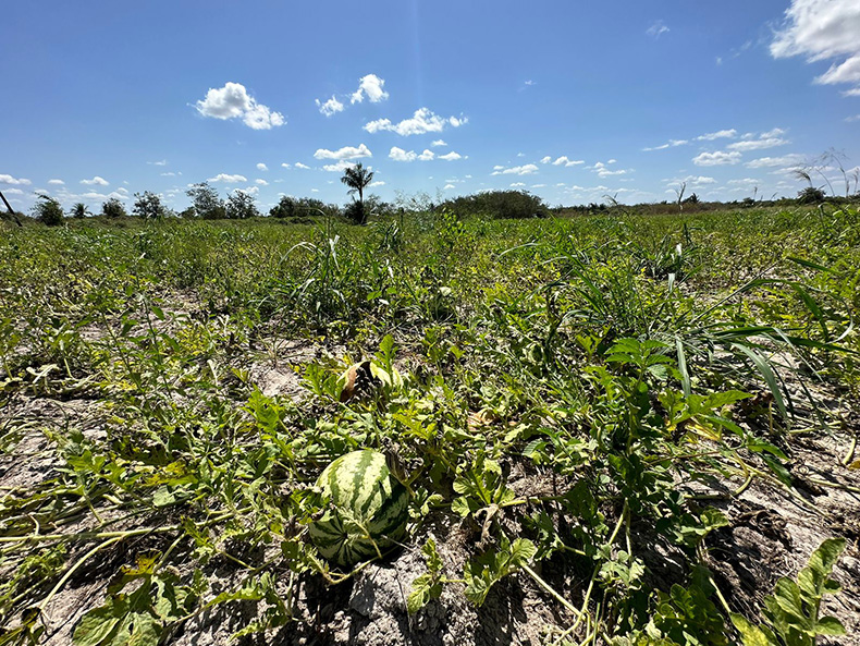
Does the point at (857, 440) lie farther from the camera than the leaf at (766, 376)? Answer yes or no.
yes

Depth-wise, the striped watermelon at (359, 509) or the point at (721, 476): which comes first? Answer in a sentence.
Comparing the striped watermelon at (359, 509) and the point at (721, 476), the smaller distance from the camera belongs to the striped watermelon at (359, 509).

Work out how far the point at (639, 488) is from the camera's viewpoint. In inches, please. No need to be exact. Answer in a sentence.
In camera coordinates, the point at (639, 488) has a depth of 32 inches.

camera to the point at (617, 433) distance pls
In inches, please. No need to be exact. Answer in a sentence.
The estimated depth of the point at (617, 433) from the camera is 38 inches.

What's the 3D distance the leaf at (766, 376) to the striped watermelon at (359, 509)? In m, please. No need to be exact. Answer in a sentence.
Taking depth into account, the leaf at (766, 376) and the striped watermelon at (359, 509) are 0.93 meters apart.

